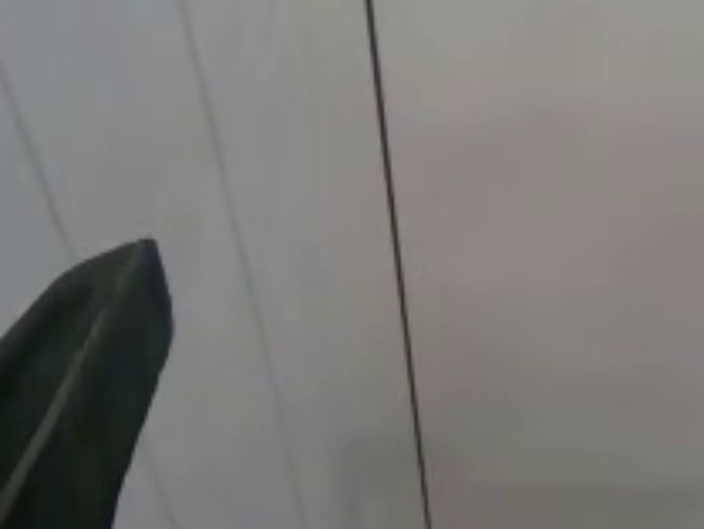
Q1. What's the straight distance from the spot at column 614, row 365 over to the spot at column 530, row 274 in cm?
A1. 8.1 cm

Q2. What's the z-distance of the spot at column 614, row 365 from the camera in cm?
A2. 57.9 cm

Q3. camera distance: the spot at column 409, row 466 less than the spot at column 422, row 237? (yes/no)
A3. No

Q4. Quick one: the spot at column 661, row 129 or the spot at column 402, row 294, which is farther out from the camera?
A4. The spot at column 402, row 294

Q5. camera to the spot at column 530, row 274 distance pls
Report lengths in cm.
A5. 54.2 cm

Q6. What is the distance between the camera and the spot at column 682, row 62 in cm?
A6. 45.7 cm

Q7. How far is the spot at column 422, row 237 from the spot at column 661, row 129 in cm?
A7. 12.6 cm

